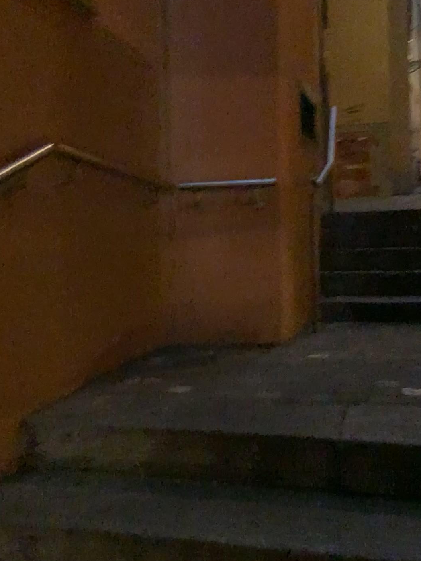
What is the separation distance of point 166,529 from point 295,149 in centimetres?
216

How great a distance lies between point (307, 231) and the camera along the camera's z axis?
3450mm

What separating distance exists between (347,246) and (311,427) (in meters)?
2.96

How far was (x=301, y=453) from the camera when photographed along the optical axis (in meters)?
1.87

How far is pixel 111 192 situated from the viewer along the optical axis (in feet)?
8.93

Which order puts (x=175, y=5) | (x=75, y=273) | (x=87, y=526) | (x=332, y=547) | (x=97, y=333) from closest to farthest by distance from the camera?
(x=332, y=547)
(x=87, y=526)
(x=75, y=273)
(x=97, y=333)
(x=175, y=5)

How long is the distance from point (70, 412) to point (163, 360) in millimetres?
798

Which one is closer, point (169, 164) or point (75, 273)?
point (75, 273)

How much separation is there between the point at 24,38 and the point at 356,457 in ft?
5.51

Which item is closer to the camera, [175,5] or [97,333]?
[97,333]

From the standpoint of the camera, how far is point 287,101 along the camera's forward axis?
3221mm

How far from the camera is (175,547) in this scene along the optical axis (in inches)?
63.7

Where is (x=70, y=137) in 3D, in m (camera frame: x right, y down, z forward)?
(-0.53, -0.53, 2.40)

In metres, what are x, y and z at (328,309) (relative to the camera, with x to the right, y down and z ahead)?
(0.74, 0.18, 3.99)

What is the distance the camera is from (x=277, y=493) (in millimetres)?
1838

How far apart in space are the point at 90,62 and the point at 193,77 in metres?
0.86

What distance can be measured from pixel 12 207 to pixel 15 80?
1.36ft

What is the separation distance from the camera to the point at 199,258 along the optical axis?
334 cm

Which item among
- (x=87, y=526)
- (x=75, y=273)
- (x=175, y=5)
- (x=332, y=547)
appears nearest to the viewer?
(x=332, y=547)

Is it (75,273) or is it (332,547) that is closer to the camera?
(332,547)

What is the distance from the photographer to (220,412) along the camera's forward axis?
208 cm

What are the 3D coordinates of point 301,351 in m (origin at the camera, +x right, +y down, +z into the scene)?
(0.42, 0.33, 2.96)

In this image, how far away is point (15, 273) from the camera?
206 centimetres
